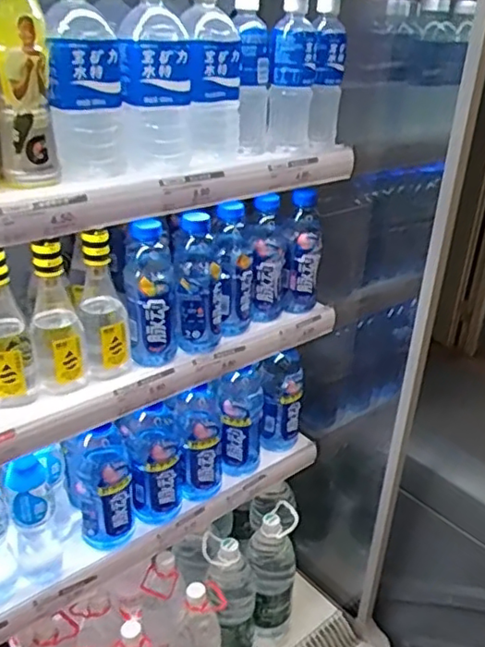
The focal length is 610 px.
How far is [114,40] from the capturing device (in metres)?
0.716

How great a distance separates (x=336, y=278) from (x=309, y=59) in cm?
38.7

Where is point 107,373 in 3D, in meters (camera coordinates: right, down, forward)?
(-0.201, 0.076, 0.916)

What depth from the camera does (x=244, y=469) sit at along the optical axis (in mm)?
1157

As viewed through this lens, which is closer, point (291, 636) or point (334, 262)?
point (334, 262)

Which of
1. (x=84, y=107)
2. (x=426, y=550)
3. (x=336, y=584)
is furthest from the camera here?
(x=336, y=584)

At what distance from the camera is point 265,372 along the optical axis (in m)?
1.134

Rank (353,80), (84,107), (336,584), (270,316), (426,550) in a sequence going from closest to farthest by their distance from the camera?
(84,107)
(353,80)
(270,316)
(426,550)
(336,584)

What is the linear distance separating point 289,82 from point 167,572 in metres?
0.844

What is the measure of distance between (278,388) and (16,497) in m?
0.508

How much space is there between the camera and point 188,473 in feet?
3.460

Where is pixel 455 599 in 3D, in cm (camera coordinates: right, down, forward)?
(42.4, 54.8, 117.6)

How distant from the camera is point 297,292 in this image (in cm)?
107.3

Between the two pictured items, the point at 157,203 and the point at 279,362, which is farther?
the point at 279,362

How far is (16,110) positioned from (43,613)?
0.712 m

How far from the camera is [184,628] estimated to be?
110.4 centimetres

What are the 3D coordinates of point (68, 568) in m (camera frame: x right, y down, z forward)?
(-0.276, 0.390, 0.962)

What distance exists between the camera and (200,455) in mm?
1047

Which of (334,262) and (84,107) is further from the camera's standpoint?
(334,262)

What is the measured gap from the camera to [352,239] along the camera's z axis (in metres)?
1.119

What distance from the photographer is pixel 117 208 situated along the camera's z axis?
73.7 cm

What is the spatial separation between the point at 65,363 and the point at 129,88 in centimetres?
35.6

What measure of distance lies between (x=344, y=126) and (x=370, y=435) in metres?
0.728
